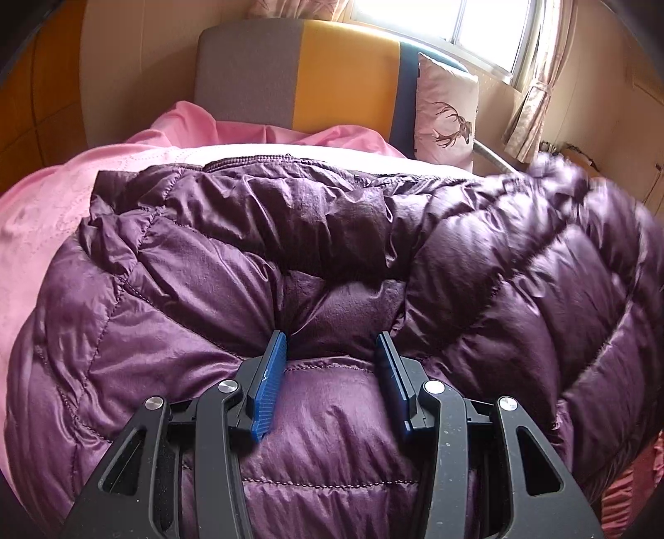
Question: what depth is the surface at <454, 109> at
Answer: 75.4 centimeters

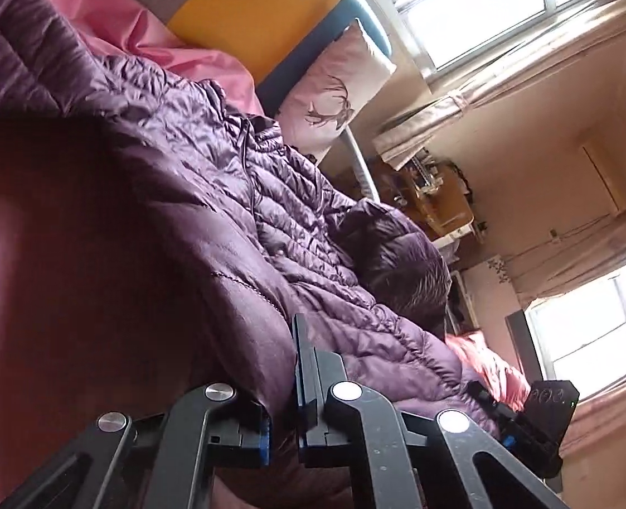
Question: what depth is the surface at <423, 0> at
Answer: 126.1 centimeters

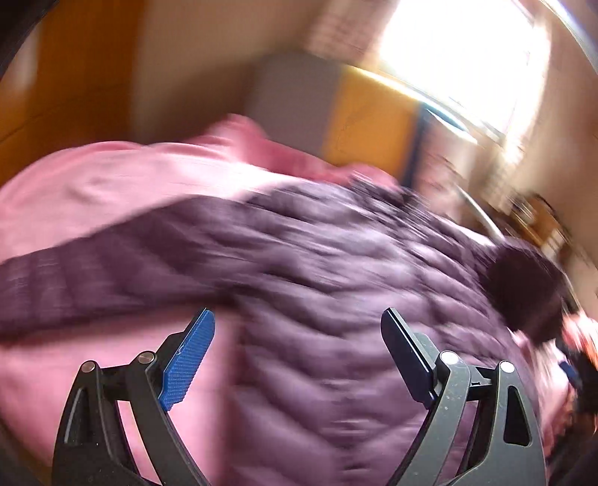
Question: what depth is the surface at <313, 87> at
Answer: 81.2 centimeters

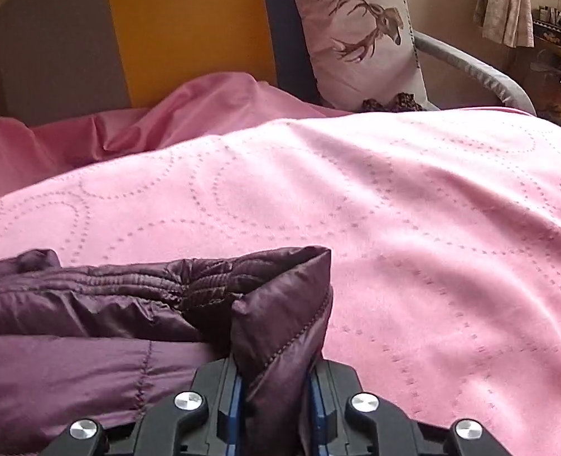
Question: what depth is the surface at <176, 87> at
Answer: 80.6 centimeters

